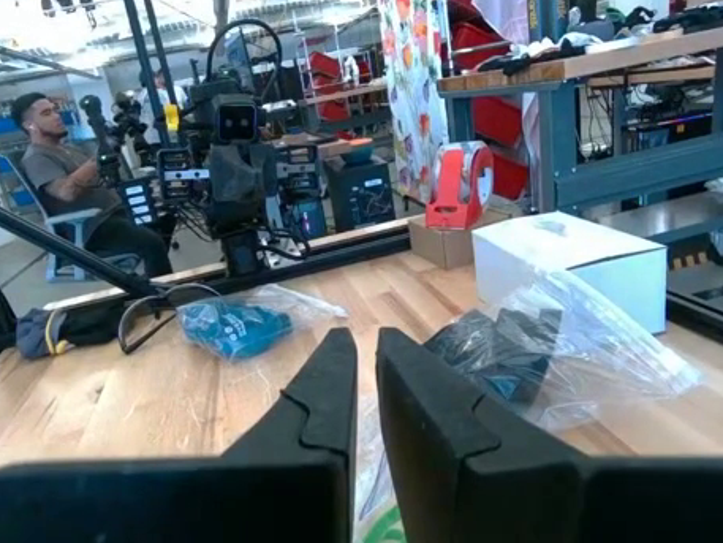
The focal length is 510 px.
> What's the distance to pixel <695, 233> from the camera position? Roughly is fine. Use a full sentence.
The distance between the lens and pixel <695, 233> is 168 cm.
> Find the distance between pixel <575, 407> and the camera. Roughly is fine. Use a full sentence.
The depth of pixel <575, 407> is 37 cm.
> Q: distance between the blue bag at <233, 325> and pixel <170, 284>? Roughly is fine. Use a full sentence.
Between the blue bag at <233, 325> and pixel <170, 284>, the distance is 29 cm.
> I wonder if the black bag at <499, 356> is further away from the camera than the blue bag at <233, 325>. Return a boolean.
False
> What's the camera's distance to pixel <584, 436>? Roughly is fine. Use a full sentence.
From the lens, pixel <584, 436> is about 36 cm away.
